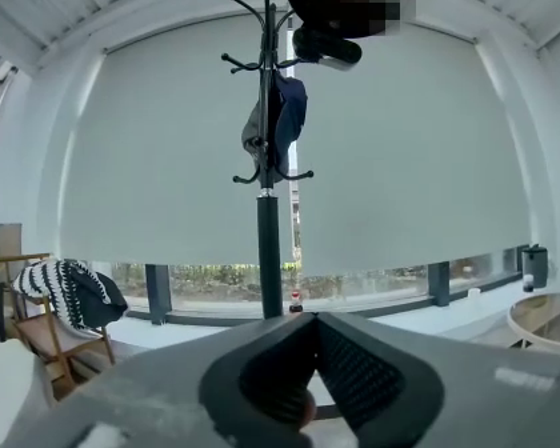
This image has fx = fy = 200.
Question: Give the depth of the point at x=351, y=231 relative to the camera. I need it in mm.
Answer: about 929 mm

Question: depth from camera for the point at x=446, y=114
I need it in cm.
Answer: about 90.4 cm

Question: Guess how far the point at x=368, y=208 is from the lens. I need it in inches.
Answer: about 36.5 in

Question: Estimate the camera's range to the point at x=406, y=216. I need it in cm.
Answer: about 90.5 cm

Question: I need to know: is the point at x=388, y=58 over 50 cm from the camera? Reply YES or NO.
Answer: YES

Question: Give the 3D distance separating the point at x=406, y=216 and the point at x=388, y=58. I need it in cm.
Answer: about 108.4 cm

